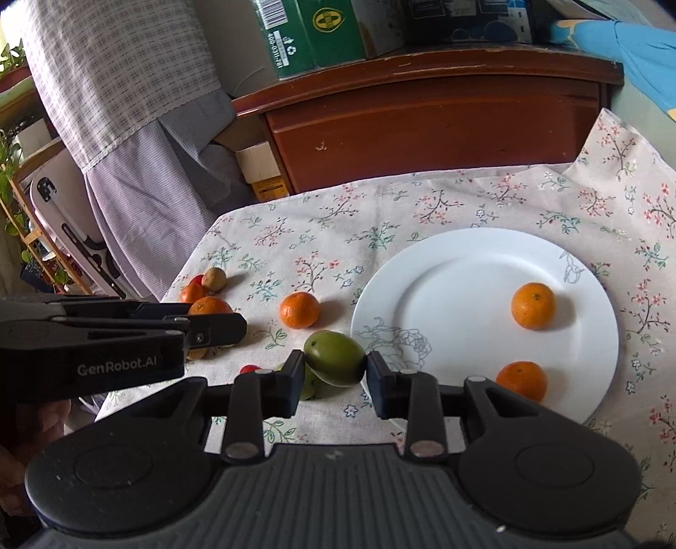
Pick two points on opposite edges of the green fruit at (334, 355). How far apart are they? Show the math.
Actual size ≈ 2.4 cm
Edges: (324, 383), (343, 334)
Size in the image = √((343 - 324)² + (383 - 334)²) = 53 px
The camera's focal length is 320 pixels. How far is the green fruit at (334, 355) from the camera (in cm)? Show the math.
Distance from the camera = focal length · actual size / size in the image = 320 · 2.4 / 53 = 14.5 cm
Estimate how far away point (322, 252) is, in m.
0.336
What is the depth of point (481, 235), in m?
0.267
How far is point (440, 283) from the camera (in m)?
0.250
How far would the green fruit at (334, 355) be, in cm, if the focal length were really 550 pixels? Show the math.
Distance from the camera = focal length · actual size / size in the image = 550 · 2.4 / 53 = 24.9 cm
